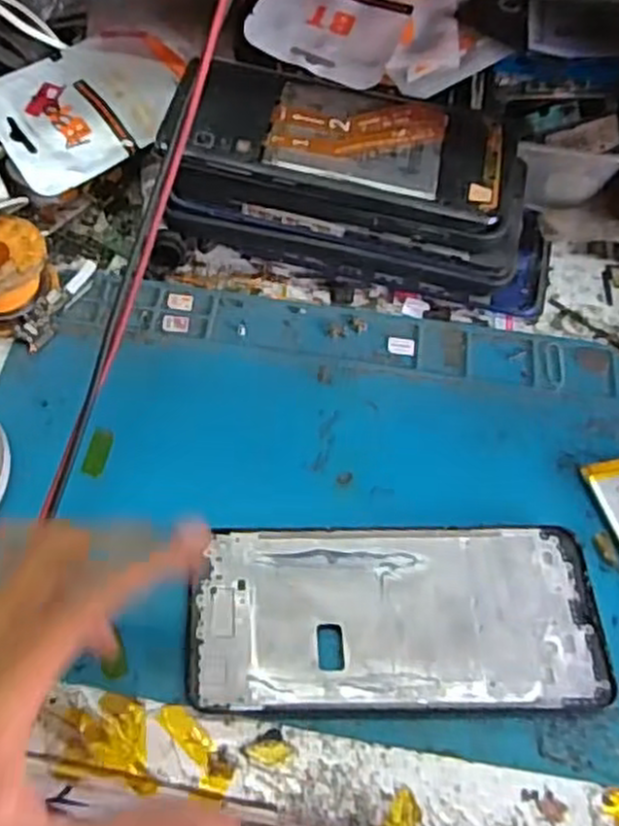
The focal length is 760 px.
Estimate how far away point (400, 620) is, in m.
0.30
